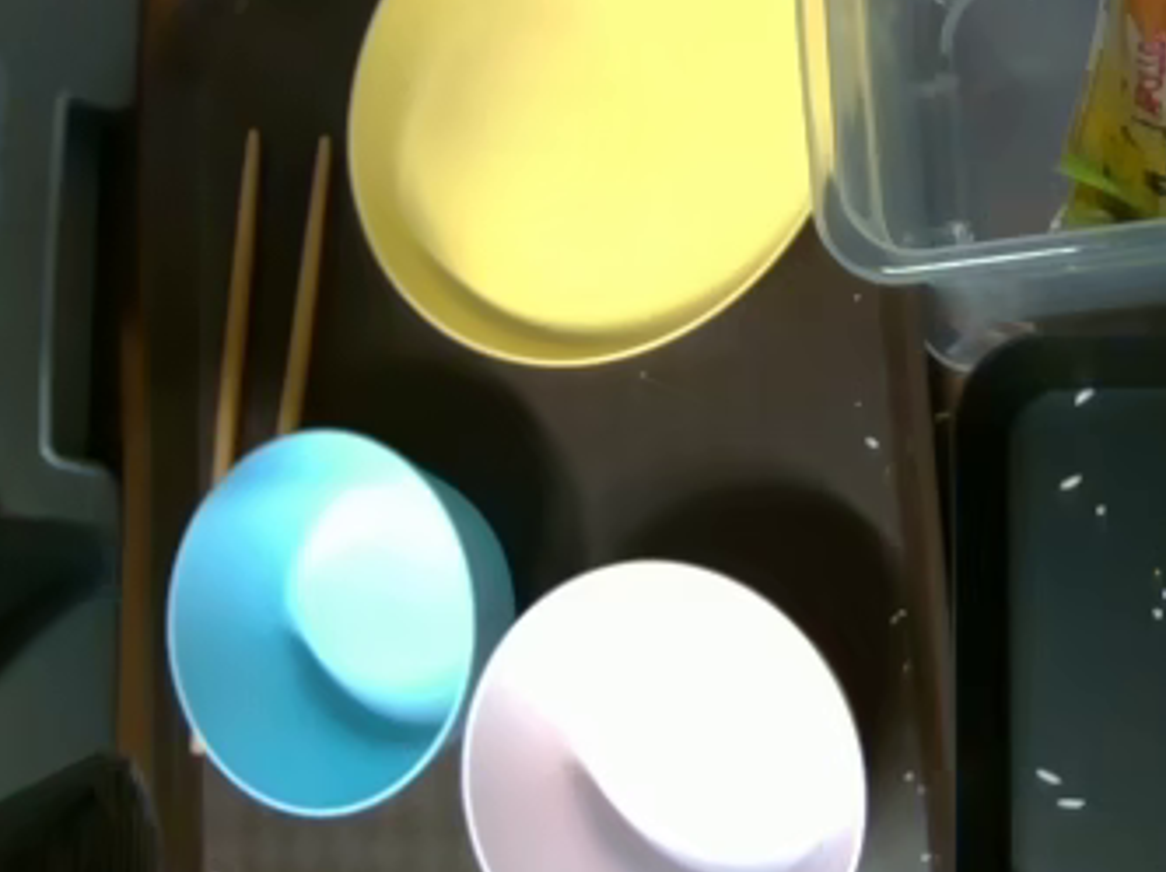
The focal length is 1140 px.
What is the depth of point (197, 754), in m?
0.425
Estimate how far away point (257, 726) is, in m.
0.378
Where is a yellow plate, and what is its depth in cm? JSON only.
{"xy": [575, 127], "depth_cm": 39.0}
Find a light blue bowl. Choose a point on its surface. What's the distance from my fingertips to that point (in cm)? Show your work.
Where the fingertips would meet: pixel (698, 860), depth ≈ 9.5 cm
Light blue bowl: pixel (341, 600), depth ≈ 40.6 cm
Ahead = object depth − fingertip depth = 40.6 − 9.5 = 31.1 cm
Right of the fingertips ≈ -12.8 cm
Down from the fingertips ≈ 2.2 cm
Straight-line distance = √(ahead² + right² + down²) = √(31.1² + (-12.8)² + 2.2²) = 33.7 cm
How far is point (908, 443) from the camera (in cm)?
33.9
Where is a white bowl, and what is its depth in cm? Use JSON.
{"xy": [660, 744], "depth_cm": 35.5}
